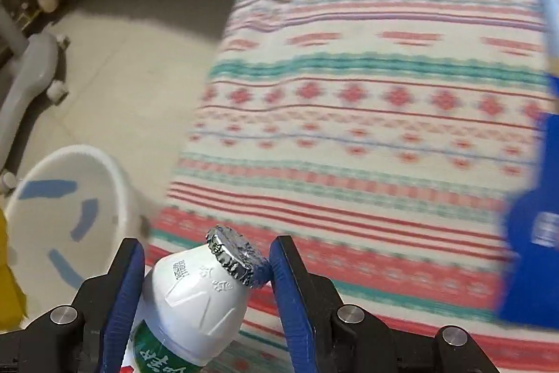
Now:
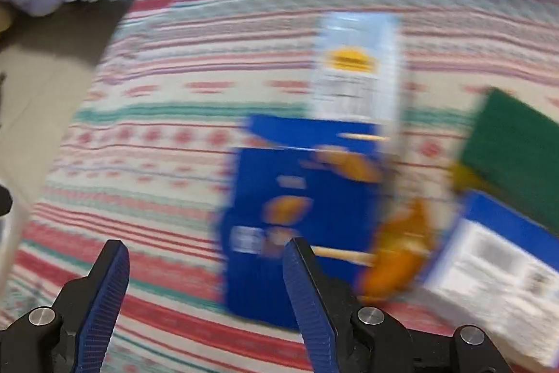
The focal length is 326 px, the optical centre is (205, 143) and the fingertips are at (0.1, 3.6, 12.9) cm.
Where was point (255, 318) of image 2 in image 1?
[530, 323]
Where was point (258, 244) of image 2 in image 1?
[556, 234]
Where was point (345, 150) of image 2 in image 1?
out of view
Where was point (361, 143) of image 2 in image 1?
out of view
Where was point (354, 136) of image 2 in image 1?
out of view
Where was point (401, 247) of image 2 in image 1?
out of view
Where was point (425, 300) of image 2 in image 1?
out of view
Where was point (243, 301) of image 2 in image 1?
[522, 305]
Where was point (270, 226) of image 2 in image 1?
out of view
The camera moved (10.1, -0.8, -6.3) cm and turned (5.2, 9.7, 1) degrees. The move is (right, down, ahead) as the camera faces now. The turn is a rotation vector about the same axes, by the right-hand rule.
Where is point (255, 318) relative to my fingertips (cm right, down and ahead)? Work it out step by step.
In image 1: (530, 323)
Lens distortion: too large to triangulate
Depth ≈ 15.1 cm
Right of the camera ≈ 2.6 cm
Down from the camera ≈ 9.1 cm
From the fingertips = (right, down, depth) - fingertips = (2.6, 9.1, 15.1) - (0.1, 3.6, 12.9) = (2.5, 5.5, 2.2) cm
Is that point where the fingertips would close? no
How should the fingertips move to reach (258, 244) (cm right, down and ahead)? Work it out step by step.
In image 1: (556, 234)
Lens distortion: too large to triangulate
Depth ≈ 14.5 cm
Right of the camera ≈ 2.5 cm
Down from the camera ≈ 4.7 cm
From the fingertips = (right, down, depth) - fingertips = (2.5, 4.7, 14.5) - (0.1, 3.6, 12.9) = (2.4, 1.1, 1.6) cm
Is that point where the fingertips would close? maybe
